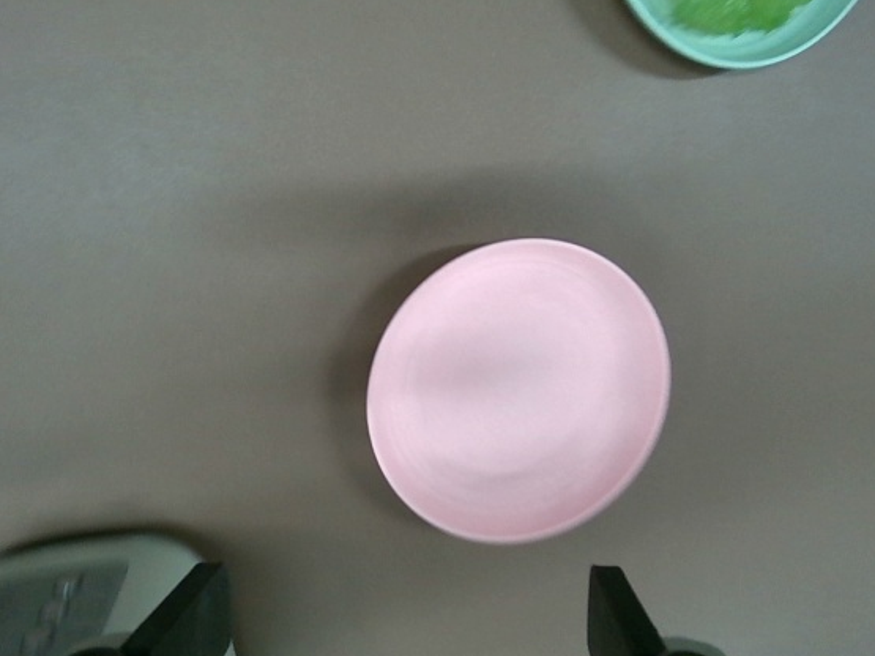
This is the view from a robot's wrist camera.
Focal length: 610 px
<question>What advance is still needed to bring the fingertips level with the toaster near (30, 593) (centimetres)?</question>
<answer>14.8</answer>
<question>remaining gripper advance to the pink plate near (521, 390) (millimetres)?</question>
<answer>251</answer>
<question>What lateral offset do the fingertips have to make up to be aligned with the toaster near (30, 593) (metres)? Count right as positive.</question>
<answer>-0.208</answer>
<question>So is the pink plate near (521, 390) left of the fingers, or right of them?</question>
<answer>right</answer>
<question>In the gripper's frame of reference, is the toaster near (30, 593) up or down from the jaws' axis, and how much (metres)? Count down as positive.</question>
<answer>0.068</answer>
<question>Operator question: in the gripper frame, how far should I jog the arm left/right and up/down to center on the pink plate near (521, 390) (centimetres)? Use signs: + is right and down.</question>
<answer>[6.0, -2.7]</answer>
